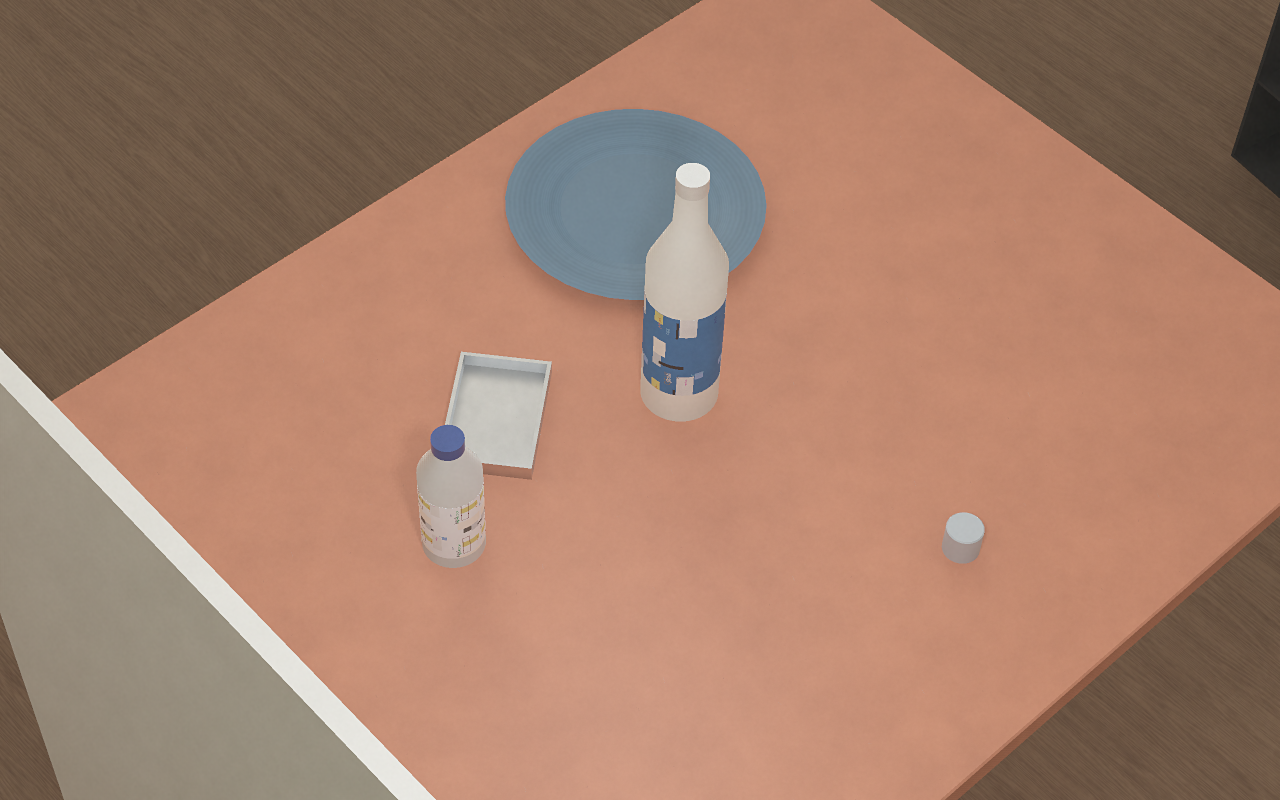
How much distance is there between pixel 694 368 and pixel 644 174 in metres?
0.334

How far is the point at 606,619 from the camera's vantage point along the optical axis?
2.109m

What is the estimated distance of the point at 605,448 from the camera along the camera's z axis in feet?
7.312

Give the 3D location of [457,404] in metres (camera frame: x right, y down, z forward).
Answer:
(-0.176, 0.004, 2.253)

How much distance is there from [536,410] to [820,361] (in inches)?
11.25

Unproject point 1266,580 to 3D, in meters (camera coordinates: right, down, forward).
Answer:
(0.851, 0.245, 3.182)

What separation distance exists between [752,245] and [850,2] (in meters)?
0.402

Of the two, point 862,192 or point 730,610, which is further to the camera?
point 862,192

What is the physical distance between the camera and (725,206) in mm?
2417

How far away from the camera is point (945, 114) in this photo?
99.25 inches

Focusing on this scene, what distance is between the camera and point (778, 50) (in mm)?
2576

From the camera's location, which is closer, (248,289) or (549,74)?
(248,289)

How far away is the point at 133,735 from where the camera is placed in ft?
7.358

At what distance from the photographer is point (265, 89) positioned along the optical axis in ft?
12.196

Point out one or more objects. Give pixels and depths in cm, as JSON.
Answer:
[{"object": "bottle", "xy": [684, 307], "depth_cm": 211.9}]

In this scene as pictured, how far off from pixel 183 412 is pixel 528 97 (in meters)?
1.581

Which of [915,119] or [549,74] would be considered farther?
[549,74]

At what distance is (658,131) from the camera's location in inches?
97.55
